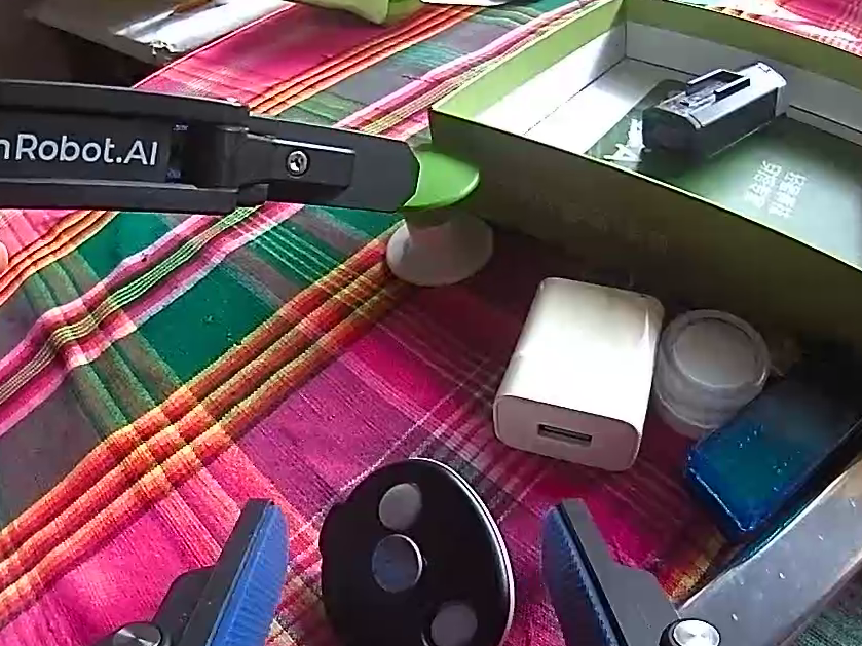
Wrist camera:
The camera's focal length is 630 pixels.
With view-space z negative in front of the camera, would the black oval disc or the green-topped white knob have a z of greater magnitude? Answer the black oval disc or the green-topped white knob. the green-topped white knob
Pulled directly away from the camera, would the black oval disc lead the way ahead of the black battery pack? no
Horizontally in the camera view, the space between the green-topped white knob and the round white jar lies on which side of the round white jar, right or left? left
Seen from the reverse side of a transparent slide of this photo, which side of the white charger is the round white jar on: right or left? left
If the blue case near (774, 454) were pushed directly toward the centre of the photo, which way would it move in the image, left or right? left
